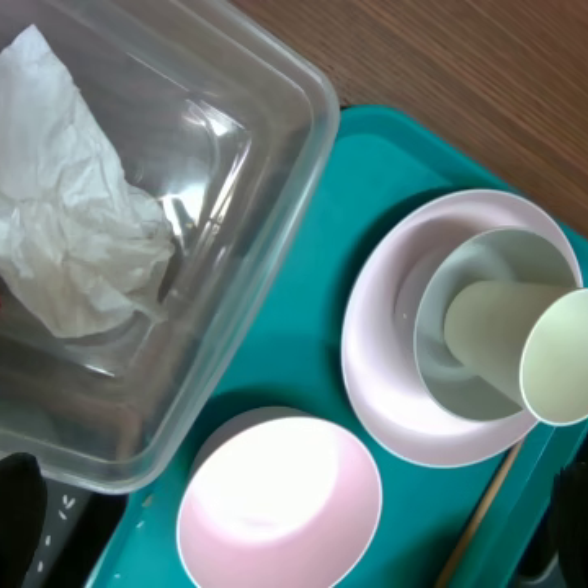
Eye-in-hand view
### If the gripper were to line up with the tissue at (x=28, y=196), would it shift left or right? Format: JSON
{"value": "left"}

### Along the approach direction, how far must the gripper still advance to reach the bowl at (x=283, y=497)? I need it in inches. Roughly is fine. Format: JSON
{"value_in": 7}

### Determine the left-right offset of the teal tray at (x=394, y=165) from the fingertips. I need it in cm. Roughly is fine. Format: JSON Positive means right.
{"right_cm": 6}

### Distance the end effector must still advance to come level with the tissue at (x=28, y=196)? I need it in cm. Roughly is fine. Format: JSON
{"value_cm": 16}

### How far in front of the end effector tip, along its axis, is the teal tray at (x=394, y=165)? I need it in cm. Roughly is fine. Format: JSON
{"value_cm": 26}

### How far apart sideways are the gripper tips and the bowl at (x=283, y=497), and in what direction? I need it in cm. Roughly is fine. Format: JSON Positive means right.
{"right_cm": -1}

